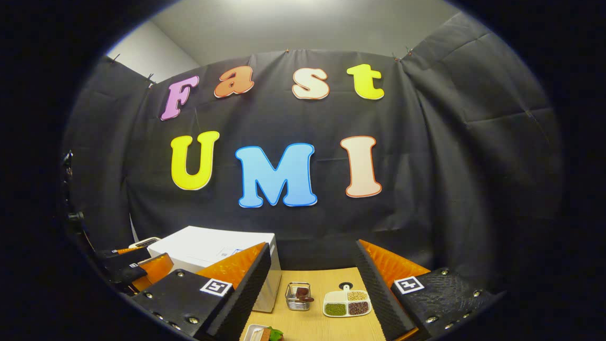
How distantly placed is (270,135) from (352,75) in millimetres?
564

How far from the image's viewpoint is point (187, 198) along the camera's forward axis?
66.5 cm

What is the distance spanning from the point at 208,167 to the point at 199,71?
0.708 meters

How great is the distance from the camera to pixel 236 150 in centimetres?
69.4

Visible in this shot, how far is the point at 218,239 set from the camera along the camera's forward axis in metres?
0.501

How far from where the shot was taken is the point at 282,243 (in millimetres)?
656

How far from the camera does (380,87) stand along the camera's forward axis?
0.720m

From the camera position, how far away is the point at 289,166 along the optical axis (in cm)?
69.5

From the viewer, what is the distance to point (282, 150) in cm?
69.9

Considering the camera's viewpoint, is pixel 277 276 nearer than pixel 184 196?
Yes

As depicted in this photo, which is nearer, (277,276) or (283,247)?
(277,276)

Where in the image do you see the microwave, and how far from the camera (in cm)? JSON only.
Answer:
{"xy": [211, 251], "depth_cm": 40.4}

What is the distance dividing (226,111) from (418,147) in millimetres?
911

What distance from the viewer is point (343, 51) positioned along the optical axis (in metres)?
0.753

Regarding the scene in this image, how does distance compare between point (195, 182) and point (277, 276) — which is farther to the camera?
point (195, 182)

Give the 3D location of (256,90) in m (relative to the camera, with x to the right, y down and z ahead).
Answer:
(-0.226, -0.435, 0.712)

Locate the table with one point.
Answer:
(319, 333)

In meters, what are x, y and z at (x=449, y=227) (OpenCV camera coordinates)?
(0.583, 0.259, 0.446)

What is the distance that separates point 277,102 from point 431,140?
0.729m

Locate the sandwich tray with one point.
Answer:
(264, 340)

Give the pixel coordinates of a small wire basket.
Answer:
(299, 295)
